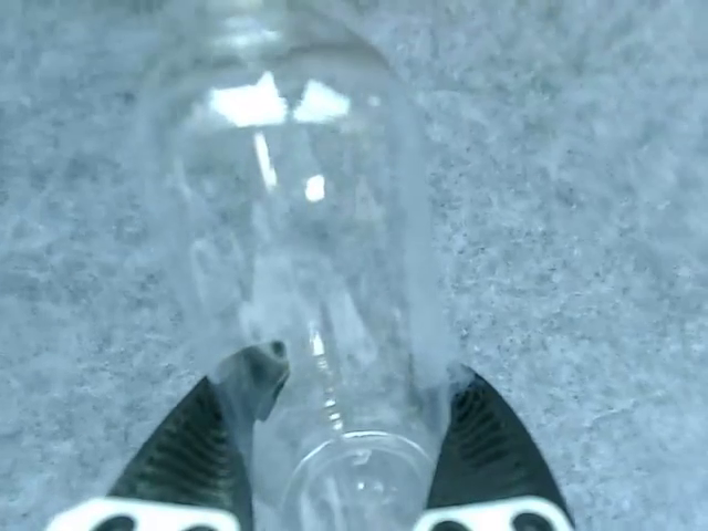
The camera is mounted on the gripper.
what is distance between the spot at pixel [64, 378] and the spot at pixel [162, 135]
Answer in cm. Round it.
8 centimeters

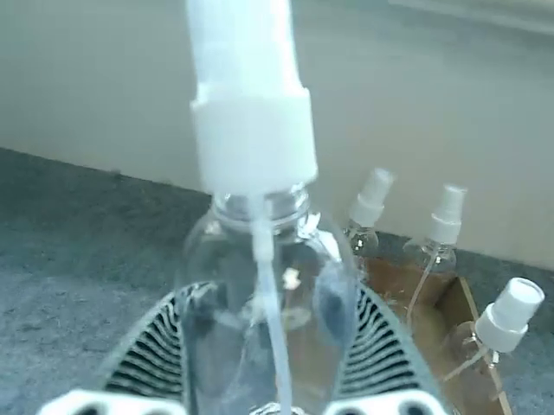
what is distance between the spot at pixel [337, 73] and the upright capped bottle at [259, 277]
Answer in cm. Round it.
33 centimeters

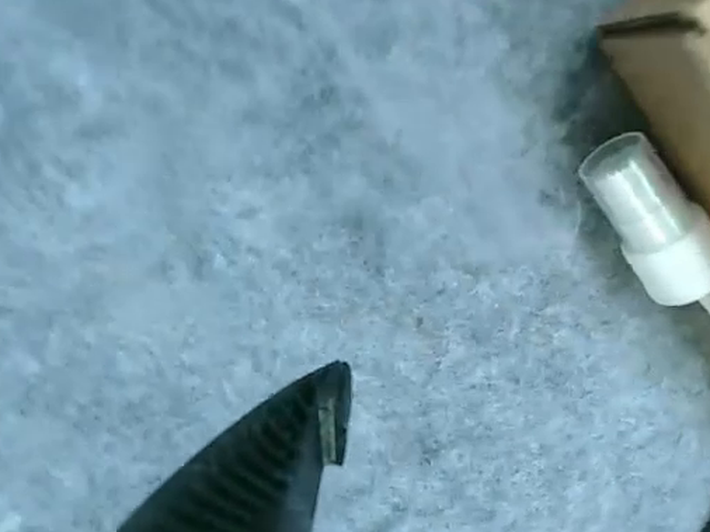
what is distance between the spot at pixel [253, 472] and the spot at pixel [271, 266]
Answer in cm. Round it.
7 centimeters

